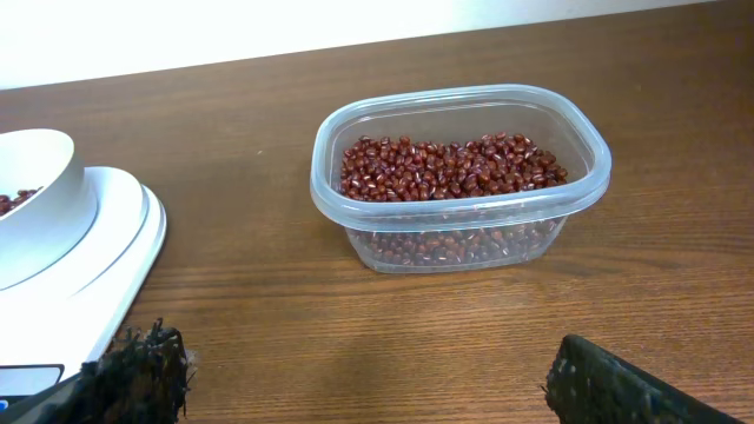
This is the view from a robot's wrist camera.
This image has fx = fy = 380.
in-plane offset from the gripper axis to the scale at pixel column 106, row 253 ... left by 17.0 cm, then down by 5.3 cm
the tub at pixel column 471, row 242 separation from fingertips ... 12.7 cm
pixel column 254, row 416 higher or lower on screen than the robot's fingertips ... lower
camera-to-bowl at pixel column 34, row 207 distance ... 20.6 cm
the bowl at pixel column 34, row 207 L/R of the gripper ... left
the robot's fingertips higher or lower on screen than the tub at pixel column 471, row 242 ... lower
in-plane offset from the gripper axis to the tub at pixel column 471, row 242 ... right by 5.3 cm, then down by 3.1 cm
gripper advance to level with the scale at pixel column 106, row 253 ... 13.5 cm
